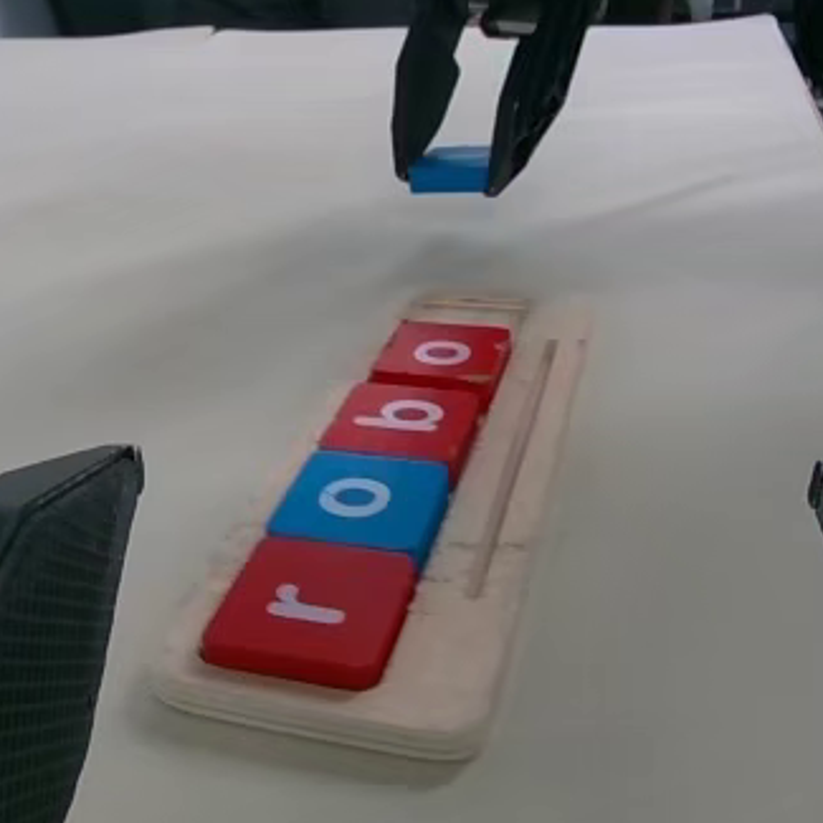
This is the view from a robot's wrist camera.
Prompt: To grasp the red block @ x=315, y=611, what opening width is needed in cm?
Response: 3.1cm

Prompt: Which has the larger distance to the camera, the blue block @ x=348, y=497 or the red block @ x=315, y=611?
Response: The blue block

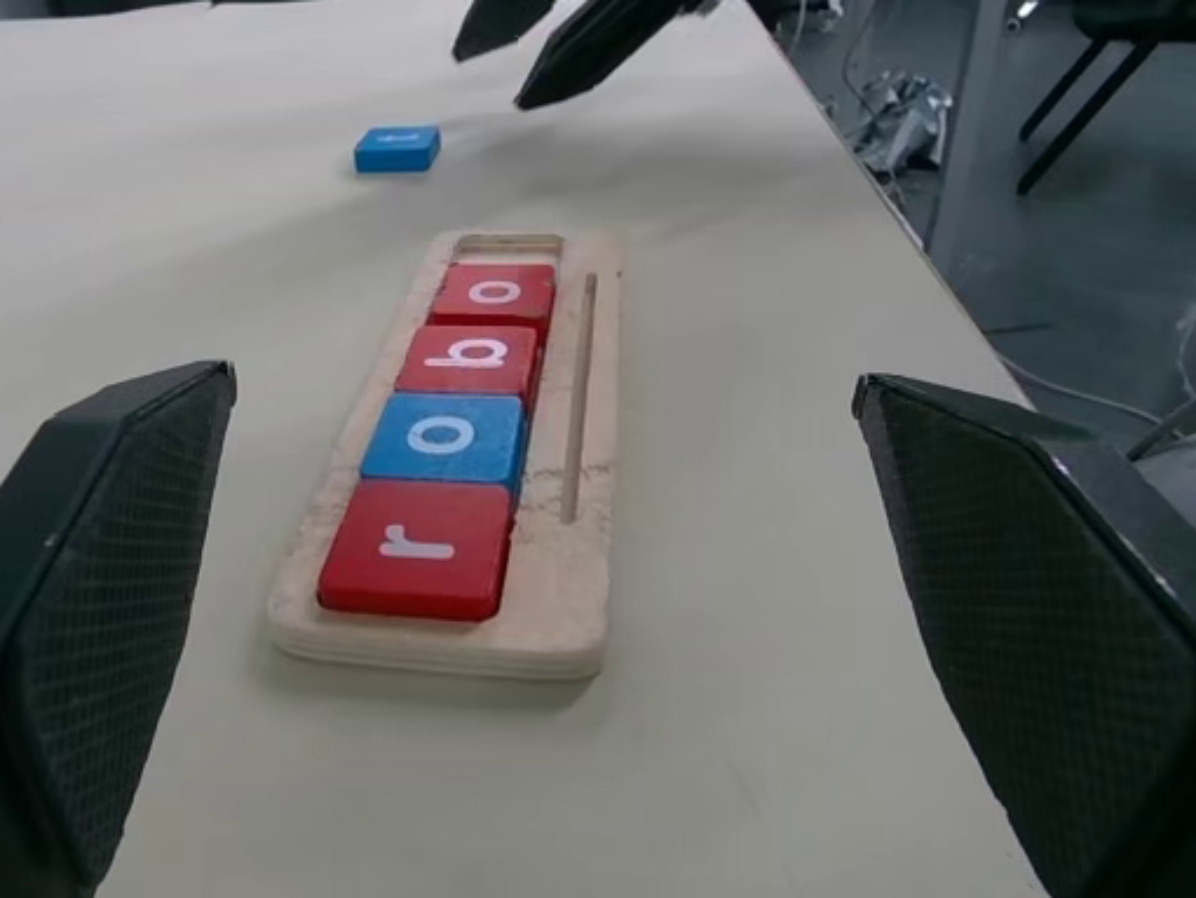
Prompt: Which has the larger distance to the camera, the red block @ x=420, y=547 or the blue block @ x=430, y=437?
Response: The blue block

